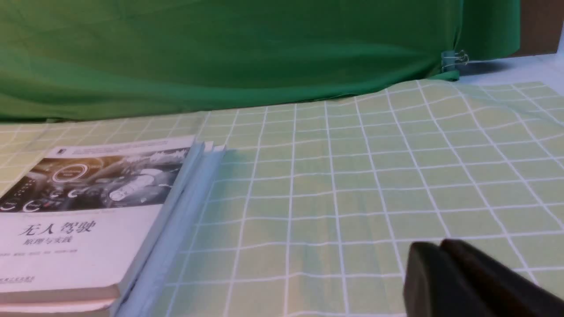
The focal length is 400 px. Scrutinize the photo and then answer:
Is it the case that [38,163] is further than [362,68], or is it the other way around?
[362,68]

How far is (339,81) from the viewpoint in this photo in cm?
63.5

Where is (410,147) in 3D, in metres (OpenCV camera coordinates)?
(0.139, -0.021, 0.463)

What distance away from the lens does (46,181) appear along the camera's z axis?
417mm

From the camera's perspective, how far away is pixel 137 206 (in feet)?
1.173

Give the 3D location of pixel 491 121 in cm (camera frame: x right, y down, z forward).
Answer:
(23.9, -5.3, 47.9)

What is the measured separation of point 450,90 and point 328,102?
0.171m

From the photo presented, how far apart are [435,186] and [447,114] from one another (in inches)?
6.02

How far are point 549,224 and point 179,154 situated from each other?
354 mm

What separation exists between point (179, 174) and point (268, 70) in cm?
29.3

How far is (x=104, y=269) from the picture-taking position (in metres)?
0.290

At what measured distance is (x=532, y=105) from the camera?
0.528 meters

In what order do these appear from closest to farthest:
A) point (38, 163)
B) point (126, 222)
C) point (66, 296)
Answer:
point (66, 296) < point (126, 222) < point (38, 163)

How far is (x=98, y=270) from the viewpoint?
0.291 m

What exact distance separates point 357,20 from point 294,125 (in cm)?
18.8

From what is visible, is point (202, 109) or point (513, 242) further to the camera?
point (202, 109)

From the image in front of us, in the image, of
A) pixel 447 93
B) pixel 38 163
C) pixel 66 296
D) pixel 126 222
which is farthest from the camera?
pixel 447 93

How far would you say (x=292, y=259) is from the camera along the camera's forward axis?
1.126ft

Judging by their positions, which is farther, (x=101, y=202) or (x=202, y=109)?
(x=202, y=109)

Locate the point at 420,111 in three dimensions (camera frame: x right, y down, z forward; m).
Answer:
(0.172, -0.072, 0.529)

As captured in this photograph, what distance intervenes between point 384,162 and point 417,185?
0.174ft

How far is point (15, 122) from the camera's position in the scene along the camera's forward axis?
2.303ft

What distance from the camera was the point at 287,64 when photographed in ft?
2.059
